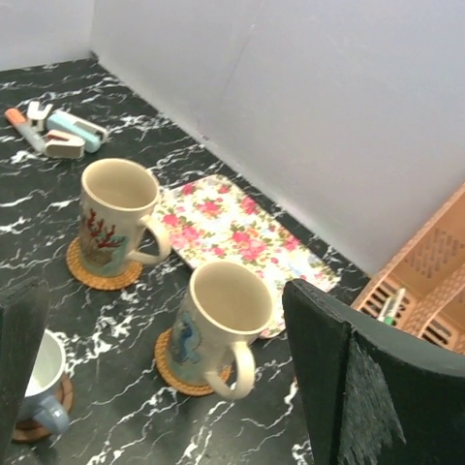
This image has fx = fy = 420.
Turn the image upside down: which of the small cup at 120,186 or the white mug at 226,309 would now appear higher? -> the white mug
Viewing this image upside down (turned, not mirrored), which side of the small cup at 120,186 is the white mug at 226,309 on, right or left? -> left
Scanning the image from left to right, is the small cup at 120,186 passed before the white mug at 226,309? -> yes
